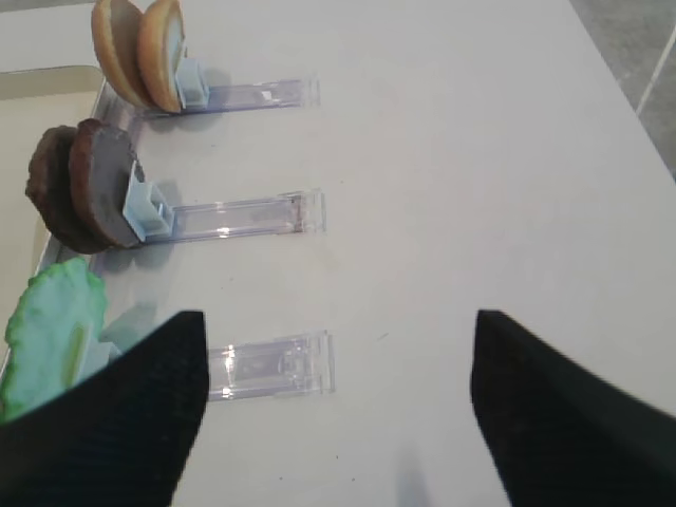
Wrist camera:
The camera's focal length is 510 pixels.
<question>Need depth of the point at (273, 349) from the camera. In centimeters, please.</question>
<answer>34.3 cm.</answer>
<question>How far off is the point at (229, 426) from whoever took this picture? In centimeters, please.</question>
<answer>31.6 cm.</answer>
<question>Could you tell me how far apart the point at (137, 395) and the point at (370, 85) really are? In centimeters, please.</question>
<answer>45.0 cm.</answer>
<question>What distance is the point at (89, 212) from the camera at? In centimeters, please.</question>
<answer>31.7 cm.</answer>
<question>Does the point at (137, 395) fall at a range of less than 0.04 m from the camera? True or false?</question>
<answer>False.</answer>
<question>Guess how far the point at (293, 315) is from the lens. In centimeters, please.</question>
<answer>35.6 cm.</answer>
